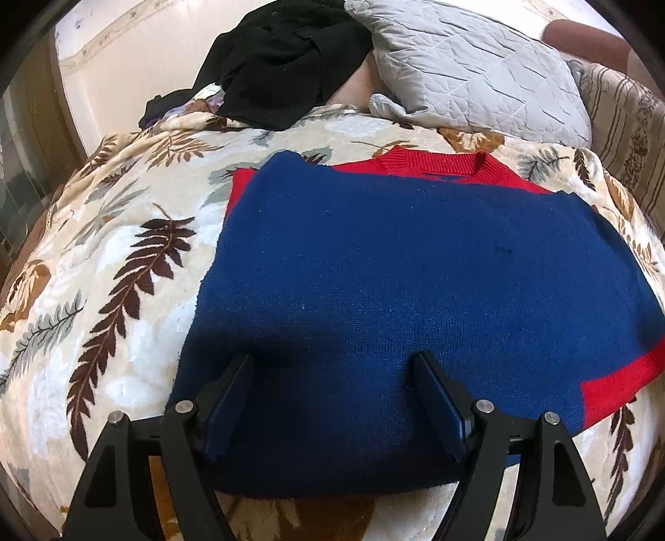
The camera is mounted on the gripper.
Q1. Can you see the folded blue-and-red knitted sweater? Return a boolean.
A1. True

Q2. How far back from the lens is the spot at pixel 226,334? Roughly is fine. Reply in plain English.
A2. The distance between the camera and the spot at pixel 226,334 comes out to 11 cm.

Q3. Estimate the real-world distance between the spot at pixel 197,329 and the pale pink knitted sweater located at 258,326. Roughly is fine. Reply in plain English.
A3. I don't see the pale pink knitted sweater anywhere in the frame.

